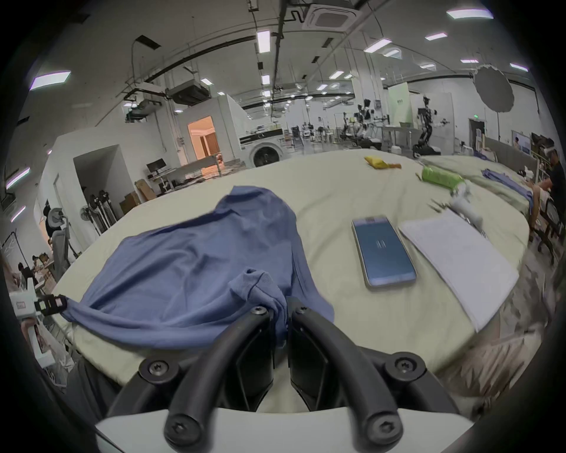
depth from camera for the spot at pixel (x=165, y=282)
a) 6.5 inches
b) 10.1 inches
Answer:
b
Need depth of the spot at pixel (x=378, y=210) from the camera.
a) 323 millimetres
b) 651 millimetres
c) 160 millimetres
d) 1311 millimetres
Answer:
a
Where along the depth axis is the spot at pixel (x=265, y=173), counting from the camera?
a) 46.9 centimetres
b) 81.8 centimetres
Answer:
b
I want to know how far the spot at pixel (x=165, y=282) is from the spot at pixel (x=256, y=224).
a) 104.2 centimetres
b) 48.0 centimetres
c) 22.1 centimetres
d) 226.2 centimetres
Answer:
c
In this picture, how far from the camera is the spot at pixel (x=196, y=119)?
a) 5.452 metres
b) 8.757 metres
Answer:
a
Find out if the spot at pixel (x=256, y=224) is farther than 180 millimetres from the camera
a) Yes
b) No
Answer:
a
